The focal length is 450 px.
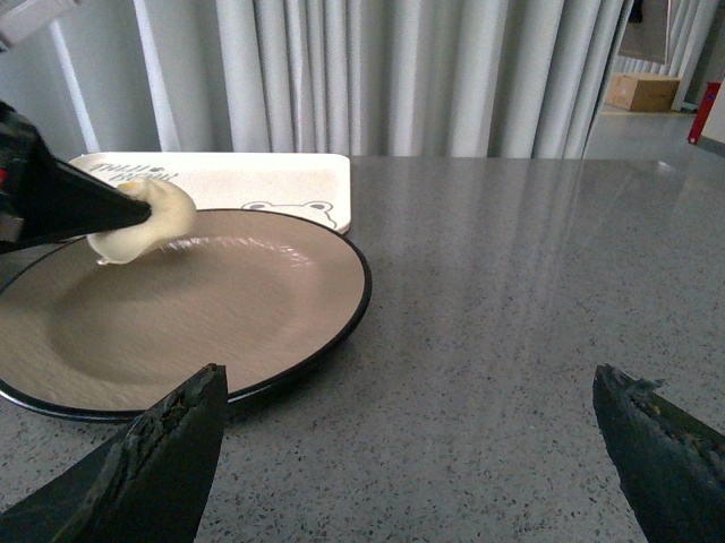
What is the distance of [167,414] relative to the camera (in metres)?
0.081

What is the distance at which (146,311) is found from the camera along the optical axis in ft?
0.996

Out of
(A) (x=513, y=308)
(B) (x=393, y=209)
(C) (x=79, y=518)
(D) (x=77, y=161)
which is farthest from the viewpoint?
(D) (x=77, y=161)

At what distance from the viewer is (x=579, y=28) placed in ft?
2.036

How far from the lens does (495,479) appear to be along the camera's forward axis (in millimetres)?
221

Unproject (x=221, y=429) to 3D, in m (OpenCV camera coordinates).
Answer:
(-0.031, 0.033, 0.097)

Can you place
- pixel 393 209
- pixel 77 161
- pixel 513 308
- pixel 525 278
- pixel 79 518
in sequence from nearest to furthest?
pixel 79 518 → pixel 513 308 → pixel 525 278 → pixel 393 209 → pixel 77 161

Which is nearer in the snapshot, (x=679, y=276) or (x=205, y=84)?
(x=679, y=276)

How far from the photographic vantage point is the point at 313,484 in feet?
0.712

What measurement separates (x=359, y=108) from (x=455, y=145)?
173 millimetres

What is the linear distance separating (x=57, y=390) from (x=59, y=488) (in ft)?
0.550

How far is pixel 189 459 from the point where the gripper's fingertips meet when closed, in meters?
0.045

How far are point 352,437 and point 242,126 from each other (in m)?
0.574

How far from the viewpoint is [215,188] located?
0.565 m

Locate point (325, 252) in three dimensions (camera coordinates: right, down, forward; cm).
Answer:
(-2.8, -1.8, 33.9)

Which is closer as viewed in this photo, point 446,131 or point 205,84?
point 205,84

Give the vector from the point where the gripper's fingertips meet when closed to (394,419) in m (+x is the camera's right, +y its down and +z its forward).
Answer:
(0.010, 0.057, 0.153)

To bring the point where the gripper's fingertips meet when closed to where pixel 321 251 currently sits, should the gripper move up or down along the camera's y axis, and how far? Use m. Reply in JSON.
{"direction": "up", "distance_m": 0.042}

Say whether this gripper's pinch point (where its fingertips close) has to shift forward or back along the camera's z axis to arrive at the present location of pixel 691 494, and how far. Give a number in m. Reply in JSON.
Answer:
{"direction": "back", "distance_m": 0.027}

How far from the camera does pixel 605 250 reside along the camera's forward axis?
445 millimetres

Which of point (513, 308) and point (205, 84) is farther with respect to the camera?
point (205, 84)

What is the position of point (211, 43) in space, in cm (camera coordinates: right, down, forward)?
(-21.9, -33.8, 64.7)

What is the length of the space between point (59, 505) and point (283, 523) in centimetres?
15.7

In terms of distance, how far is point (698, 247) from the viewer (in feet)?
1.494

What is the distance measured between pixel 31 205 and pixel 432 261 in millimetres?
302

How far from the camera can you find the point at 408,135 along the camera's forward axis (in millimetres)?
714

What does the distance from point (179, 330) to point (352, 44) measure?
1.646ft
